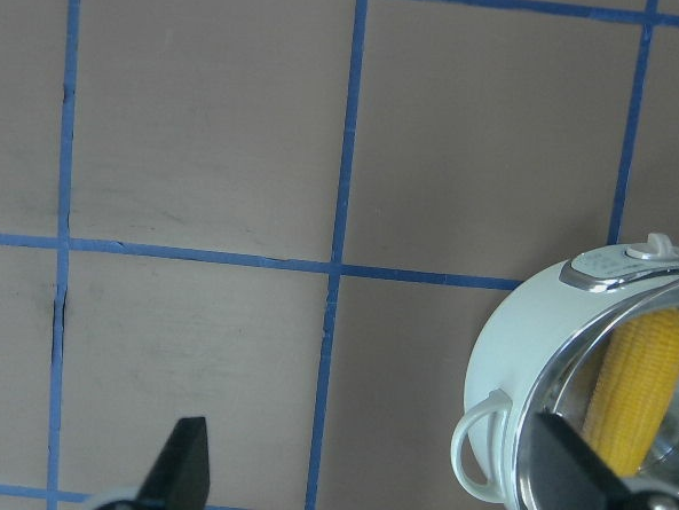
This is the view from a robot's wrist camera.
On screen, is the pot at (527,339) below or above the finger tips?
Above.
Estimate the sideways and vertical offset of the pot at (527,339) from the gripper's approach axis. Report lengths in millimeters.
Right by 133 mm; down by 39 mm.
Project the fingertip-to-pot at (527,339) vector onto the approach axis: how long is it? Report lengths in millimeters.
216 mm.
